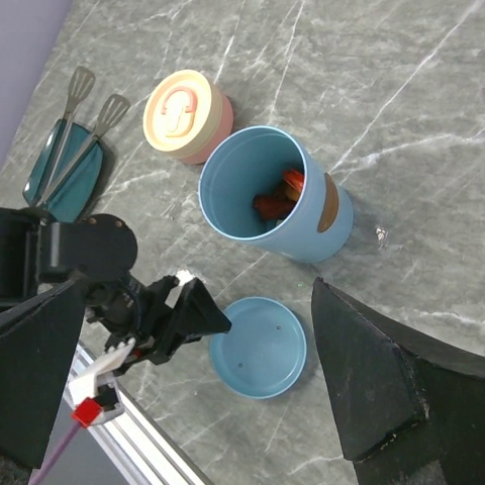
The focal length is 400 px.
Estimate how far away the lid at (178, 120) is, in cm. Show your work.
True size ≈ 11.2 cm
Edge pixels: (163, 151), (202, 74)
Apparent size = √((202 − 163)² + (151 − 74)²) = 86 px
Depth = focal length × true size ÷ apparent size = 400 × 11.2 ÷ 86 = 52.1 cm
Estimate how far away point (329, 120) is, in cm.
48.3
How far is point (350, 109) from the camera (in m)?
0.471
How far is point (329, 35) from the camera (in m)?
0.501
